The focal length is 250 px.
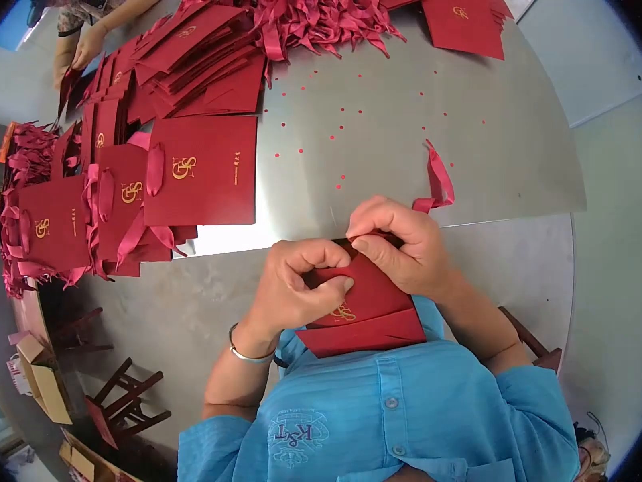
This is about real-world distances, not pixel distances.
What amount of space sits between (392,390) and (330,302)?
11.2 cm

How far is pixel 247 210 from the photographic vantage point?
28.4 cm

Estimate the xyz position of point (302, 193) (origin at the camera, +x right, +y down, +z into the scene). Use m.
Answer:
(-0.021, -0.056, 0.288)

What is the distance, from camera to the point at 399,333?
243 mm

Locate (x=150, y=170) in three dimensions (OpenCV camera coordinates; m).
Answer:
(-0.200, -0.084, 0.232)

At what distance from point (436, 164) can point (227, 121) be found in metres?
0.269

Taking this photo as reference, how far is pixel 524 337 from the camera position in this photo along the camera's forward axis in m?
0.772

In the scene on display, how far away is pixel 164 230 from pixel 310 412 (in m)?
0.261

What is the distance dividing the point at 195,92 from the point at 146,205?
0.157 metres

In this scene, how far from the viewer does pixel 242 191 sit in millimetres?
280

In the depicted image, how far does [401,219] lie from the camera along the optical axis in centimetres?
19.3

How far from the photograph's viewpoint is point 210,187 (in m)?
0.267

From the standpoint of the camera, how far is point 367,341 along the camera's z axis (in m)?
0.259

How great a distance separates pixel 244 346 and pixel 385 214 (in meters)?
0.190

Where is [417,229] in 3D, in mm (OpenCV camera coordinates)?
(80, -9, 193)

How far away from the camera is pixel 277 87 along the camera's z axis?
28.9cm

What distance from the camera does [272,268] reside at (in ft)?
0.670
